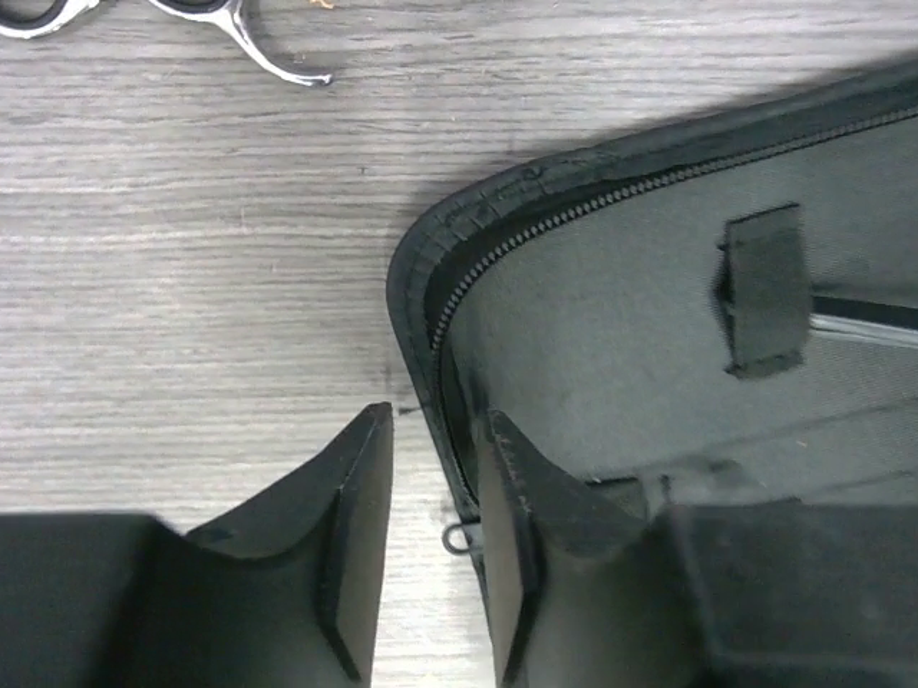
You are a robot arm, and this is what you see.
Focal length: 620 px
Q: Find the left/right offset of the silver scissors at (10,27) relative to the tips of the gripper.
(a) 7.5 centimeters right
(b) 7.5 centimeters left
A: (b)
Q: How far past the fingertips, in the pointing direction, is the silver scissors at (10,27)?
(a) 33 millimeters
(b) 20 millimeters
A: (a)
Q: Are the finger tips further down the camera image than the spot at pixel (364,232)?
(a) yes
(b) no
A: (a)
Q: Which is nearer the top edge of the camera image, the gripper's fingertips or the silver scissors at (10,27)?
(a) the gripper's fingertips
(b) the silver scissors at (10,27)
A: (b)
